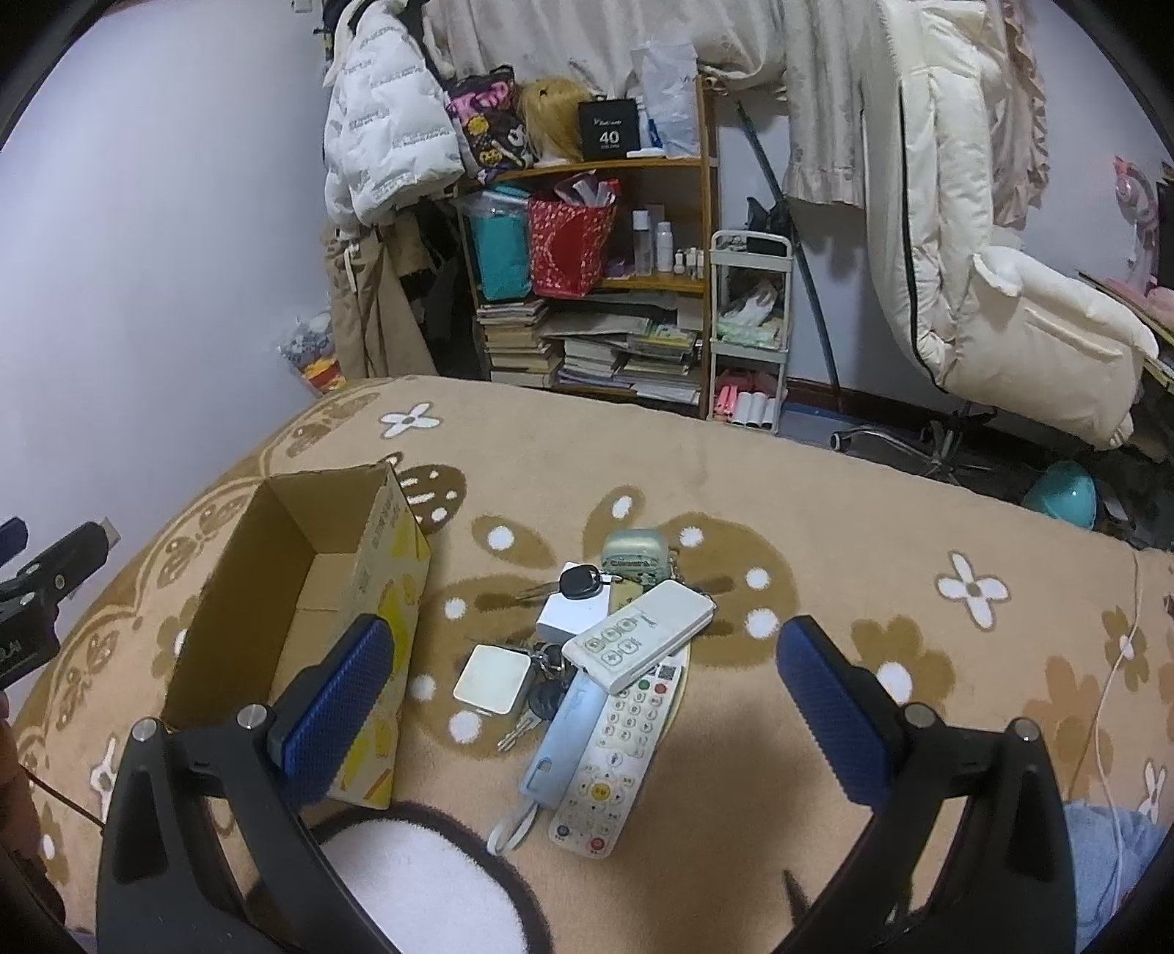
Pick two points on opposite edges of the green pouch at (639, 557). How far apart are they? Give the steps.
True span ≈ 5.6 cm
Endpoints: (601, 569), (669, 549)
Span in pixels = √((669 - 601)² + (569 - 549)²) = 71 px
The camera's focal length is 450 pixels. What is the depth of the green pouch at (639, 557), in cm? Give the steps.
Distance = focal length · true span / span in pixels = 450 · 5.6 / 71 = 35.5 cm
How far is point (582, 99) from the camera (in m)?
0.830
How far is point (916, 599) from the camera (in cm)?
31.2
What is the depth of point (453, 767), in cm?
26.3
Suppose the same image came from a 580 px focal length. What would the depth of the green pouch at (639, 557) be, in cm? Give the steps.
Distance = focal length · true span / span in pixels = 580 · 5.6 / 71 = 45.7 cm
